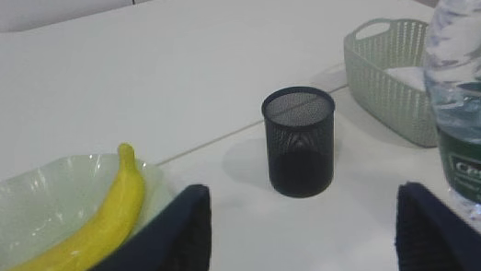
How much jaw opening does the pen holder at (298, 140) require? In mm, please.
~77 millimeters
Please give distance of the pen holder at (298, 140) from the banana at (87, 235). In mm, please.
~228 millimeters
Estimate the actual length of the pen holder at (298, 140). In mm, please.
~130 millimeters
